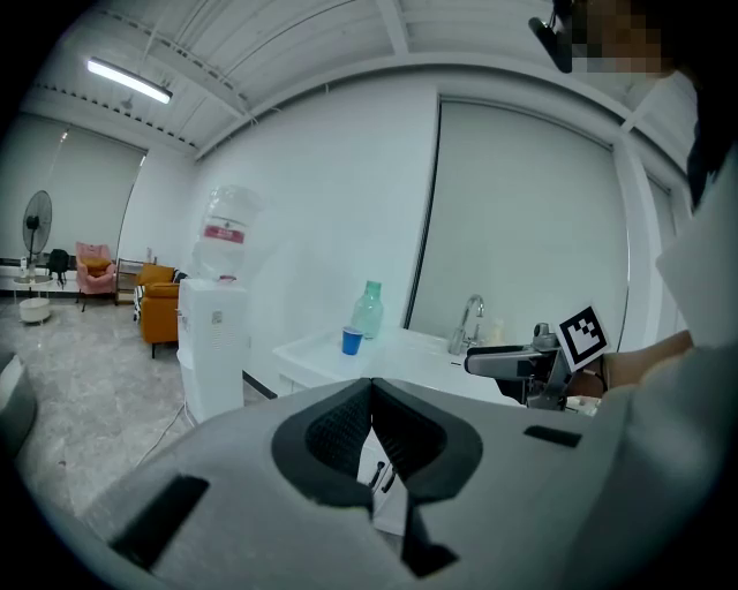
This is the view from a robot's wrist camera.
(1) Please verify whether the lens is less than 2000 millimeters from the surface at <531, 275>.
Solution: Yes.
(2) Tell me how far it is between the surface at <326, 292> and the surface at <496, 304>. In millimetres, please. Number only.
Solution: 904
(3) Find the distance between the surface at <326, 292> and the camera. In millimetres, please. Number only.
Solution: 943
